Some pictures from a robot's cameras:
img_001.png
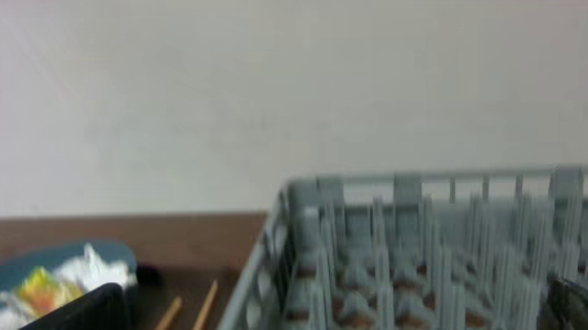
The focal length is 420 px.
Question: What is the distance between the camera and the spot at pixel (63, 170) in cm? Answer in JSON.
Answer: {"value_cm": 69.8}

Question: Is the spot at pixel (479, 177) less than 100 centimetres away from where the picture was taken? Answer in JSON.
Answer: {"value": true}

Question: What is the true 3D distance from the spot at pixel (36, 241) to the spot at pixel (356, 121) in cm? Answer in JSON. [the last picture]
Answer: {"value_cm": 50.5}

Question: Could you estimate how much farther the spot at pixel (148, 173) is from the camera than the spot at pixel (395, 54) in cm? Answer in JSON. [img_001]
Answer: {"value_cm": 11.6}

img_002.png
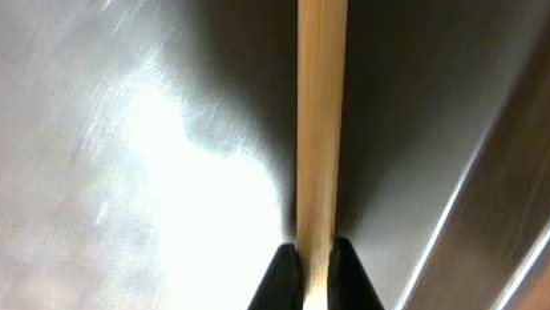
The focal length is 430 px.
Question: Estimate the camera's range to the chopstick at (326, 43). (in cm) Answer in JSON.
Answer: {"value_cm": 7.3}

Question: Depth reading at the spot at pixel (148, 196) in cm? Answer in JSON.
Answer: {"value_cm": 10.0}

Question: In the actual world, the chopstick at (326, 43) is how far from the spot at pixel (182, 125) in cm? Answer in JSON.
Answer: {"value_cm": 3.4}

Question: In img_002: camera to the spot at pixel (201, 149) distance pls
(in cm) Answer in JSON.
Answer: {"value_cm": 9.1}

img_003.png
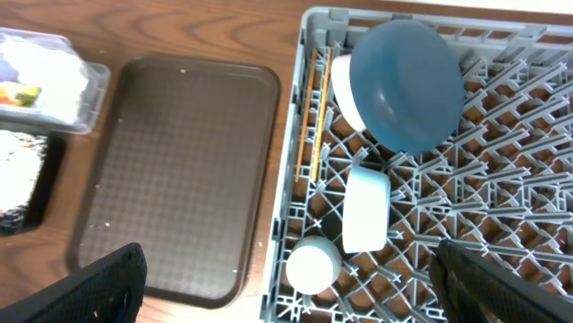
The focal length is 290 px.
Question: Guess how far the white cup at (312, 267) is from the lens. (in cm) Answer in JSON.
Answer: {"value_cm": 36.0}

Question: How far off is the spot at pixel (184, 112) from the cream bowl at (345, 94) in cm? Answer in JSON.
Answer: {"value_cm": 29.2}

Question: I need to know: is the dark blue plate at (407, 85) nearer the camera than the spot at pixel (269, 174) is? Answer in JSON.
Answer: {"value": true}

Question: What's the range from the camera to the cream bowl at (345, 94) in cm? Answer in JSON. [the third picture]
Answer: {"value_cm": 39.3}

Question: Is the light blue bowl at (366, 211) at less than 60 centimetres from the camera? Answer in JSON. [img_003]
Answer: {"value": true}

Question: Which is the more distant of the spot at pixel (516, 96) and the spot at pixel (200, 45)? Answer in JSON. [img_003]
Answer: {"value": "spot at pixel (200, 45)"}

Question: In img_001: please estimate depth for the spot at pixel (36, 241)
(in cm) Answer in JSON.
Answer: {"value_cm": 64.9}

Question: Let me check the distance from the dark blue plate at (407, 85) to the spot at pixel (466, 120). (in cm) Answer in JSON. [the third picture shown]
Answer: {"value_cm": 18.1}

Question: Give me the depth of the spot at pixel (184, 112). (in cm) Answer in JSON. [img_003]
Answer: {"value_cm": 52.4}

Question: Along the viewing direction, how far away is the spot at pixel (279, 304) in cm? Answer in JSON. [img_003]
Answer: {"value_cm": 44.1}

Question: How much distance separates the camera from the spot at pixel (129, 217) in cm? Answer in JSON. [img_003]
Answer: {"value_cm": 48.8}

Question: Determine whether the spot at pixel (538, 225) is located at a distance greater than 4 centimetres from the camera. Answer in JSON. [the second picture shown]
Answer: {"value": true}

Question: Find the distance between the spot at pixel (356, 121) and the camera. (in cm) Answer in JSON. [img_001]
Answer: {"value_cm": 59.8}

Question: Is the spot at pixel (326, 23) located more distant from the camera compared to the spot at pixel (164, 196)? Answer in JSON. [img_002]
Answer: {"value": false}

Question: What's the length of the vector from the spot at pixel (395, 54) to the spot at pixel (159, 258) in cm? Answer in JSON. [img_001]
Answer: {"value_cm": 41.5}

